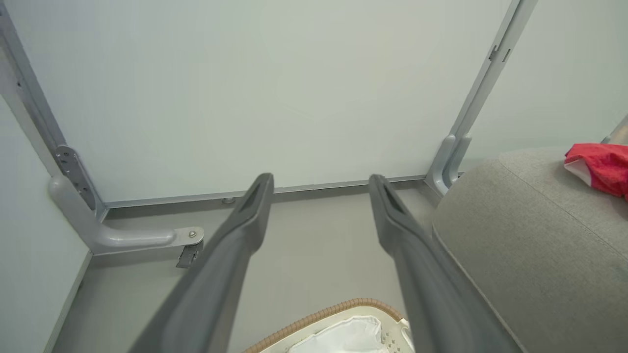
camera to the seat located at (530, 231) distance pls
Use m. 0.37 m
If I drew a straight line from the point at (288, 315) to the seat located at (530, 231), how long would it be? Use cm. 46 cm
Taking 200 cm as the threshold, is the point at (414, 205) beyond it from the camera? Nope
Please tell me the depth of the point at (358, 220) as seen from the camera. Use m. 0.72 m
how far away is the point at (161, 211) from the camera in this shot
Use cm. 65 cm
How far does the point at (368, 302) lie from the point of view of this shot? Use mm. 380 mm
